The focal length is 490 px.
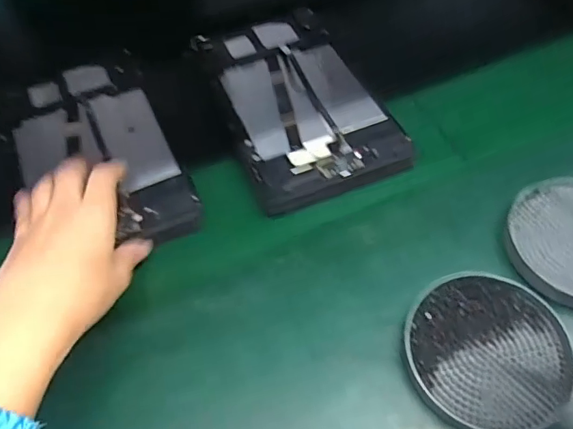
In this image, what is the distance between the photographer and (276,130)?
47.4cm

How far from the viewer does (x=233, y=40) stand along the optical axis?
0.554 meters

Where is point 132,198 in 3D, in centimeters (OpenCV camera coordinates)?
(-13.8, -1.4, 43.6)

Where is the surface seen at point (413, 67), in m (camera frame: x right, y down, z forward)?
(0.231, -0.268, 0.891)

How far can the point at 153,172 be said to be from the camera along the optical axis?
449 millimetres

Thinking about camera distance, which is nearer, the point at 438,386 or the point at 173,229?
the point at 438,386

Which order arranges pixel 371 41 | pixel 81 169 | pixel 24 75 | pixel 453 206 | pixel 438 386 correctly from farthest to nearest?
pixel 371 41
pixel 24 75
pixel 453 206
pixel 81 169
pixel 438 386

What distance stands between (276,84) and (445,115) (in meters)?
0.182

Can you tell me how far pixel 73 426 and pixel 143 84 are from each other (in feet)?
1.094

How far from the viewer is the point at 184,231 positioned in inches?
16.42

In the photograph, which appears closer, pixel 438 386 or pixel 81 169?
pixel 438 386

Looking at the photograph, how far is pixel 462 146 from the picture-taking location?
488mm

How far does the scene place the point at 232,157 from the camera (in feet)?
1.501

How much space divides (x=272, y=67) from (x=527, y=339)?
358 mm

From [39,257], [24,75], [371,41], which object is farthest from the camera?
[371,41]

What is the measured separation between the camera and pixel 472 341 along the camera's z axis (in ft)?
1.187

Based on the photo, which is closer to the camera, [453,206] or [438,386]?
[438,386]

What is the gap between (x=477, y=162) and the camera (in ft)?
1.550

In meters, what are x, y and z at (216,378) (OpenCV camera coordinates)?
(-0.054, 0.128, 0.382)

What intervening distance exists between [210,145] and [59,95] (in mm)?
179

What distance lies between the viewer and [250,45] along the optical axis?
548 millimetres

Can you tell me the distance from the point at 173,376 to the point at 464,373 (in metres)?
0.214

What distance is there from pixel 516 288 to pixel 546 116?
0.789ft
